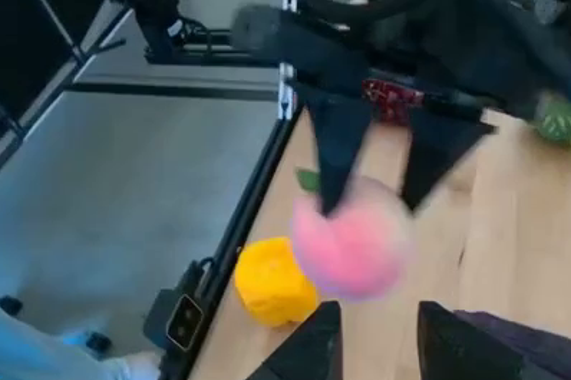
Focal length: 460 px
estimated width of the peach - 7 cm
